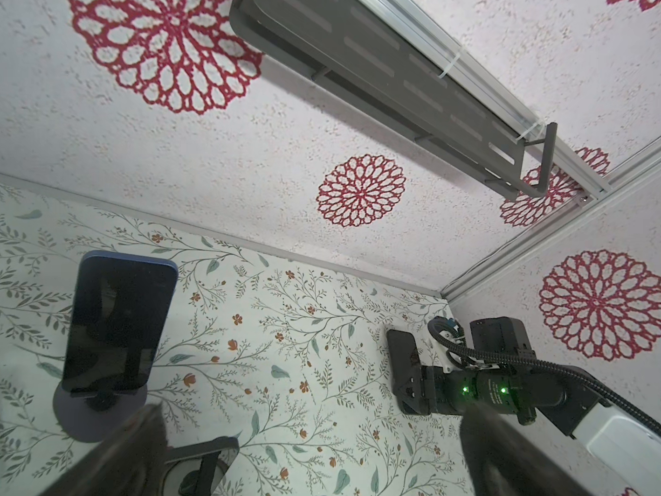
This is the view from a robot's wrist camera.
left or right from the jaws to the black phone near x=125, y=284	Left.
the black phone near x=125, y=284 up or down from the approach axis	Down.
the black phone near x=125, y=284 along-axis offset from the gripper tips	0.152 m.
